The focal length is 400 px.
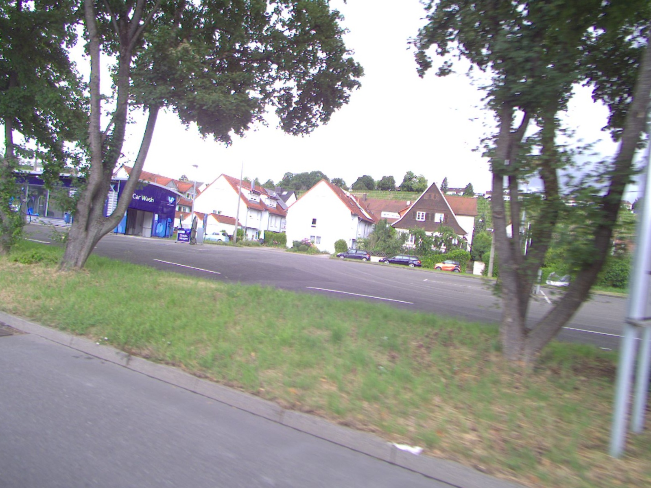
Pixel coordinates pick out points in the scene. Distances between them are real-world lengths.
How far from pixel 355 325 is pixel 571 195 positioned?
124 inches

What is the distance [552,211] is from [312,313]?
11.6 feet

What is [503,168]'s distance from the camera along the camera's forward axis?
464cm

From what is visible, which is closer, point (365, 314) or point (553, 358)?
point (553, 358)

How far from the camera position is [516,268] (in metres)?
4.70

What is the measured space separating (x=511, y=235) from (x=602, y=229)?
0.92m

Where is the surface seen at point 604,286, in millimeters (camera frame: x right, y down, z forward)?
(3081, 460, 4525)

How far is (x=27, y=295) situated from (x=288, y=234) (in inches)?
2050

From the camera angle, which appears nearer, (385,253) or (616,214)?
(616,214)

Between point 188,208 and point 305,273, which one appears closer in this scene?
point 305,273

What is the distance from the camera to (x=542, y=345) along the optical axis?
15.2 feet

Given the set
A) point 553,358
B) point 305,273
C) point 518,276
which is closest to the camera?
point 518,276

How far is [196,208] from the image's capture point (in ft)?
210

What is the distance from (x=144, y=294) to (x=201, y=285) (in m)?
1.33

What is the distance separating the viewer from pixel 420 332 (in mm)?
5846

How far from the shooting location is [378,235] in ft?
175

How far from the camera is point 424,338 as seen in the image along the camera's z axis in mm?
5653

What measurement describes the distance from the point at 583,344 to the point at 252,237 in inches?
2325

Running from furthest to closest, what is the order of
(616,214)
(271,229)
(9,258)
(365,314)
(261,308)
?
(271,229)
(9,258)
(365,314)
(261,308)
(616,214)

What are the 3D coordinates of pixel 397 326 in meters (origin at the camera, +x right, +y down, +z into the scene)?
(1.08, 1.20, 6.06)

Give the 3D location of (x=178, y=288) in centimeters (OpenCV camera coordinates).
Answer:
(-265, 77, 713)

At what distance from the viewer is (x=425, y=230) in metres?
52.7

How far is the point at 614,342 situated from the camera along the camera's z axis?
7.38 metres
